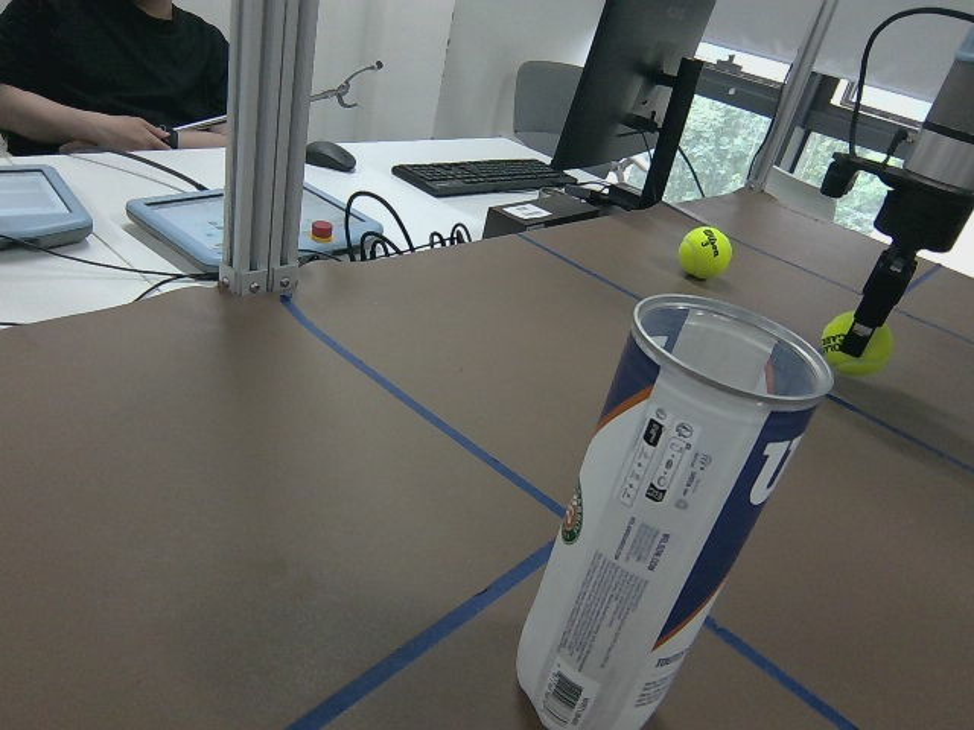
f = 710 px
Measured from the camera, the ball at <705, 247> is 93.0 cm away.
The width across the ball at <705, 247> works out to 6.6 cm.
